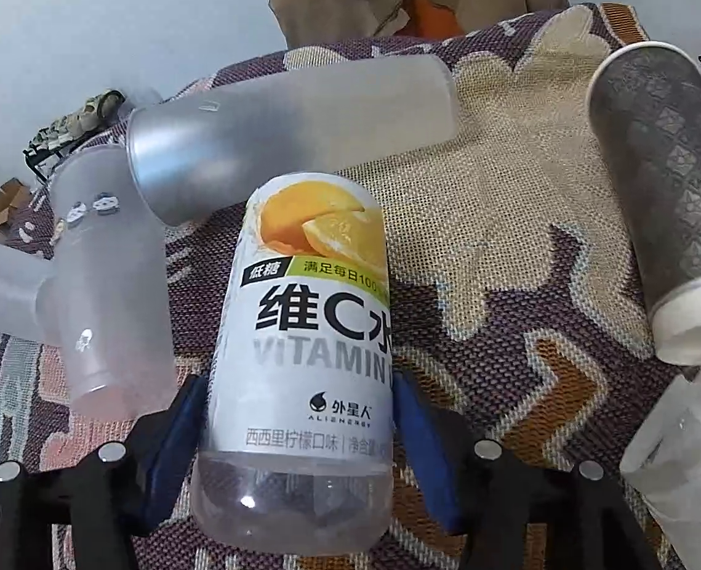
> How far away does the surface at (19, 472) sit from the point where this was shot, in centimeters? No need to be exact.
Estimated at 5 cm.
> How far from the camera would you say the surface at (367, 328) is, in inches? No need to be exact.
The surface at (367, 328) sits about 4 in away.
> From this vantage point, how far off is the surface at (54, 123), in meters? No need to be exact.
About 1.28 m from the camera.
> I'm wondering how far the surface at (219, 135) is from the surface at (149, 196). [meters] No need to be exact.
About 0.05 m.
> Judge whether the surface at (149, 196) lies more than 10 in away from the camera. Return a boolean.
false
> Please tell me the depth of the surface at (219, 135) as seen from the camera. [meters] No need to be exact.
The surface at (219, 135) sits about 0.19 m away.
